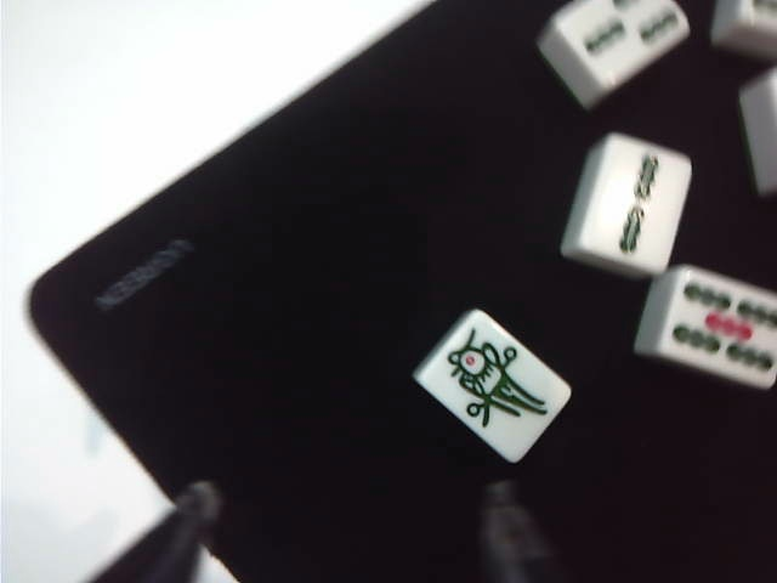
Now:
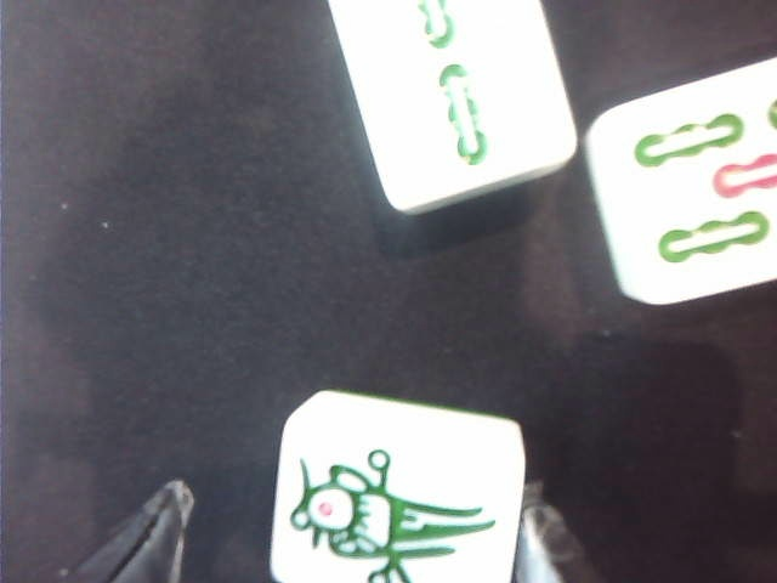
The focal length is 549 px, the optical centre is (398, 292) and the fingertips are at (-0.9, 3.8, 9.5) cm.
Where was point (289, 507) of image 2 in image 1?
[453, 349]
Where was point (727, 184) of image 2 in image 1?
[711, 323]
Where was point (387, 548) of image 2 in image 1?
[488, 396]
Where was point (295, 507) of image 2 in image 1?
[456, 350]
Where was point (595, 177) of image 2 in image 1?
[655, 293]
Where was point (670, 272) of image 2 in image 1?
[673, 344]
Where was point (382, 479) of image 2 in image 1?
[506, 363]
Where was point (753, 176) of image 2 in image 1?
[722, 326]
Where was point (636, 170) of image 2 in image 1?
[682, 295]
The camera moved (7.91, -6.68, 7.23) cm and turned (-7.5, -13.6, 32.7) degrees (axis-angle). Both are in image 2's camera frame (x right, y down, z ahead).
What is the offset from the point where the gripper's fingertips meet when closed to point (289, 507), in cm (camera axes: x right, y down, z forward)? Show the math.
In image 1: (453, 349)
Lens distortion: small
Without the rotation = (453, 349) rotated by (7.5, 13.6, -32.7) degrees = (587, 203)
Shift in y = 203 - 507 = -304 px
Pixels from centre = 203 - 292 = -89 px
Depth = (focal length * move down - pixels from centre * move ahead) / shift = (549 * (-6.68) - (-89) * 7.23) / (-304) = (-3667.32 - (-643.47)) / (-304) = -3023.85 / (-304) = 9.9 cm
Right of the camera = (x - centre x) * depth / focal length = (289 - 398) * 9.9 / 549 = -2.0 cm
Down from the camera = (y - centre y) * depth / focal length = (507 - 292) * 9.9 / 549 = 3.9 cm
From the fingertips = (right, down, depth) - fingertips = (-2.0, 3.9, 9.9) - (-0.9, 3.8, 9.5) = (-1.1, 0.1, 0.4) cm
Would the fingertips close on that exact spot? yes
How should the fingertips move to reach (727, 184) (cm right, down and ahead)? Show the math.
In image 1: (711, 323)
Lens distortion: small
Without the rotation = (711, 323) rotated by (7.5, 13.6, -32.7) degrees = (854, 0)
Shift in y = 0 - 184 = -184 px
Pixels from centre = 0 - 292 = -292 px
Depth = (focal length * move down - pixels from centre * move ahead) / shift = (549 * (-6.68) - (-292) * 7.23) / (-184) = (-3667.32 - (-2111.16)) / (-184) = -1556.16 / (-184) = 8.5 cm
Right of the camera = (x - centre x) * depth / focal length = (727 - 398) * 8.5 / 549 = 5.1 cm
Down from the camera = (y - centre y) * depth / focal length = (184 - 292) * 8.5 / 549 = -1.7 cm
From the fingertips = (right, down, depth) - fingertips = (5.1, -1.7, 8.5) - (-0.9, 3.8, 9.5) = (6.0, -5.5, -1.0) cm
Would the fingertips close on that exact spot? no
